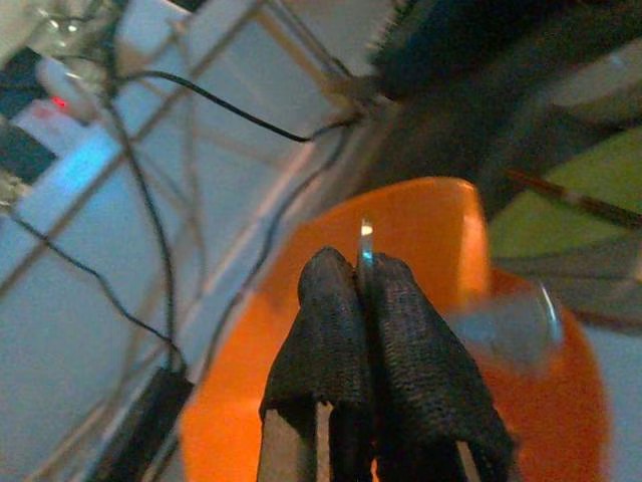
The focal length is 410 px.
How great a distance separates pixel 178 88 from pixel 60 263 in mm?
219

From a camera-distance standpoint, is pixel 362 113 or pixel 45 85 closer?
pixel 45 85

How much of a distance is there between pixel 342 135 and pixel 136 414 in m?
0.407

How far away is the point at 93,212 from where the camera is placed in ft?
1.332

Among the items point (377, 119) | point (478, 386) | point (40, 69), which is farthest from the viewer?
point (377, 119)

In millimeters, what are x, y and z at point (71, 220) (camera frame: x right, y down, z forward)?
(-248, -25, 397)

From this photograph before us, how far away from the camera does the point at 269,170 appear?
524 millimetres

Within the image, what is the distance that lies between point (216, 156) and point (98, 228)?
0.497 feet

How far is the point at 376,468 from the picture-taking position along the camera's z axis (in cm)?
6.2

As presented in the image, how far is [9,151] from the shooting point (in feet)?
1.316

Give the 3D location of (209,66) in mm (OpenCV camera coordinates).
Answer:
(-134, -208, 470)

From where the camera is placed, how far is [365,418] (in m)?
0.058

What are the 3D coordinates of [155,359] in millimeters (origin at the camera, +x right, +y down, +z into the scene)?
(-182, 124, 441)

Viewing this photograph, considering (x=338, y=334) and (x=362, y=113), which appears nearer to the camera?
(x=338, y=334)

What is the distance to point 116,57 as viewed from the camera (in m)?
0.415

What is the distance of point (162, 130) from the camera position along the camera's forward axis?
44.1 centimetres

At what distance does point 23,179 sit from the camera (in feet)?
1.313

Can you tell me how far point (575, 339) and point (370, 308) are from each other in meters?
0.093

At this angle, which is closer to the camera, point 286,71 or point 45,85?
point 45,85

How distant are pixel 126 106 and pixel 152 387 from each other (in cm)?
29.2

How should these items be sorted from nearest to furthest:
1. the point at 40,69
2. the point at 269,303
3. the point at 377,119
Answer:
the point at 269,303
the point at 40,69
the point at 377,119

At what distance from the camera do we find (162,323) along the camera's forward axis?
1.451ft

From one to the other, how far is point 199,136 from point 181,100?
0.042 metres
